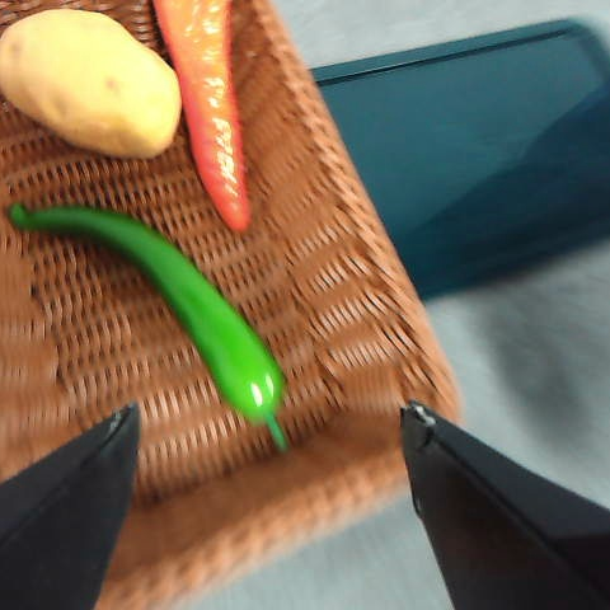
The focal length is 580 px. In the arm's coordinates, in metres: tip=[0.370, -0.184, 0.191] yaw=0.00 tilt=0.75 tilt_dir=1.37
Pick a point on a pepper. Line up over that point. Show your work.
Pepper: pixel (181, 300)
Where the gripper would land: (215, 479)
Gap right in the image ~ -0.021 m
Gap up in the image ~ 0.081 m
Image right, in the arm's axes = (cos(yaw), sin(yaw)) = (cos(0.00), sin(0.00)) = (1.000, 0.000)
Image up, in the arm's axes = (-sin(yaw), cos(yaw)) = (0.000, 1.000)
Move = gap right * image right + gap up * image up = -0.021 * (1.000, 0.000) + 0.081 * (0.000, 1.000) = (-0.021, 0.081) m
Goal = tip + move = (0.370, -0.184) + (-0.021, 0.081) = (0.349, -0.103) m
Distance to move = sqrt((-0.021)**2 + 0.081**2) = 0.084 m
Already lined up (within 0.02 m)? 0.084 >= 0.02, so no
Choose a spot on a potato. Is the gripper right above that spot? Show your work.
Potato: pixel (88, 81)
Where the gripper would land: (215, 479)
Gap right in the image ~ -0.069 m
Gap up in the image ~ 0.175 m
Image right, in the arm's axes = (cos(yaw), sin(yaw)) = (cos(0.00), sin(0.00)) = (1.000, 0.000)
Image up, in the arm's axes = (-sin(yaw), cos(yaw)) = (0.000, 1.000)
Move = gap right * image right + gap up * image up = -0.069 * (1.000, 0.000) + 0.175 * (0.000, 1.000) = (-0.069, 0.175) m
Goal = tip + move = (0.370, -0.184) + (-0.069, 0.175) = (0.301, -0.009) m
Distance to move = sqrt((-0.069)**2 + 0.175**2) = 0.188 m
Lined up (within 0.02 m)? 0.188 >= 0.02, so no
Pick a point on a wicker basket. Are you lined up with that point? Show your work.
Wicker basket: pixel (365, 319)
Where the gripper would land: (215, 479)
Gap right in the image ~ 0.069 m
Gap up in the image ~ 0.074 m
Image right, in the arm's axes = (cos(yaw), sin(yaw)) = (cos(0.00), sin(0.00)) = (1.000, 0.000)
Image up, in the arm's axes = (-sin(yaw), cos(yaw)) = (0.000, 1.000)
Move = gap right * image right + gap up * image up = 0.069 * (1.000, 0.000) + 0.074 * (0.000, 1.000) = (0.069, 0.074) m
Goal = tip + move = (0.370, -0.184) + (0.069, 0.074) = (0.439, -0.110) m
Distance to move = sqrt(0.069**2 + 0.074**2) = 0.101 m
Lined up (within 0.02 m)? 0.101 >= 0.02, so no
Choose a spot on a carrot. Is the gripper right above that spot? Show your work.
Carrot: pixel (212, 116)
Where the gripper would land: (215, 479)
Gap right in the image ~ -0.009 m
Gap up in the image ~ 0.179 m
Image right, in the arm's axes = (cos(yaw), sin(yaw)) = (cos(0.00), sin(0.00)) = (1.000, 0.000)
Image up, in the arm's axes = (-sin(yaw), cos(yaw)) = (0.000, 1.000)
Move = gap right * image right + gap up * image up = -0.009 * (1.000, 0.000) + 0.179 * (0.000, 1.000) = (-0.009, 0.179) m
Goal = tip + move = (0.370, -0.184) + (-0.009, 0.179) = (0.361, -0.005) m
Distance to move = sqrt((-0.009)**2 + 0.179**2) = 0.179 m
Lined up (within 0.02 m)? 0.179 >= 0.02, so no
